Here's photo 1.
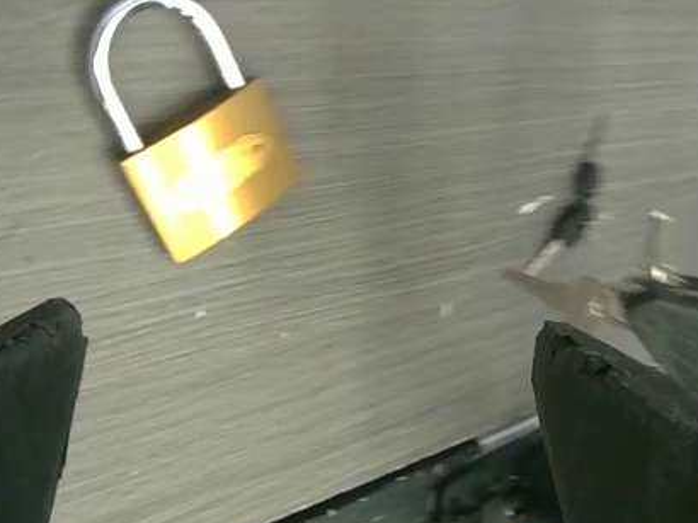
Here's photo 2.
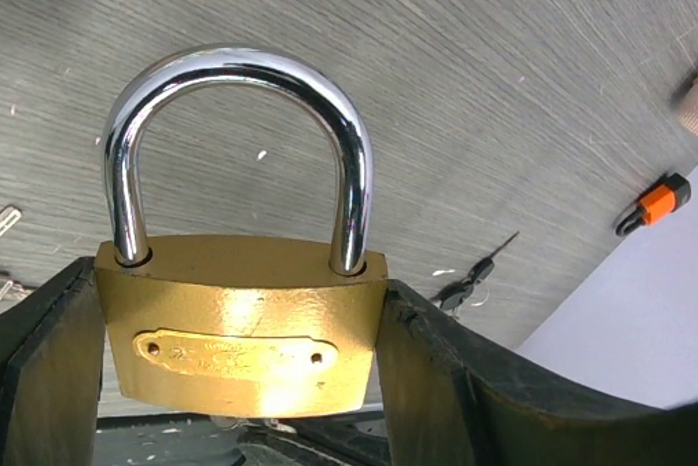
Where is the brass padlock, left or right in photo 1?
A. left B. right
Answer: A
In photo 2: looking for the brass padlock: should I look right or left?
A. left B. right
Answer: A
